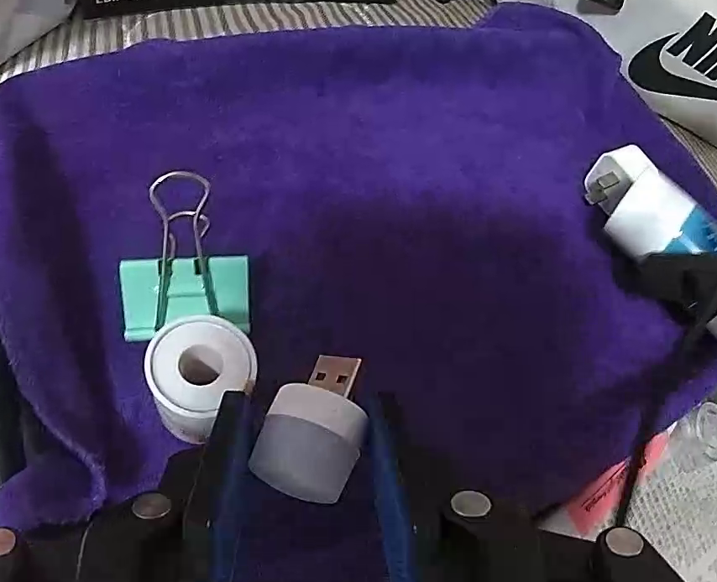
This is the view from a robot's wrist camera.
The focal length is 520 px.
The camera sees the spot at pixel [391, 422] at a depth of 10.7 centimetres.
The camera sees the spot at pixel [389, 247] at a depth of 20.0 centimetres.
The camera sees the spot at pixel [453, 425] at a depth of 16.8 centimetres.
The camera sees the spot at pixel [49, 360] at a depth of 12.7 centimetres.
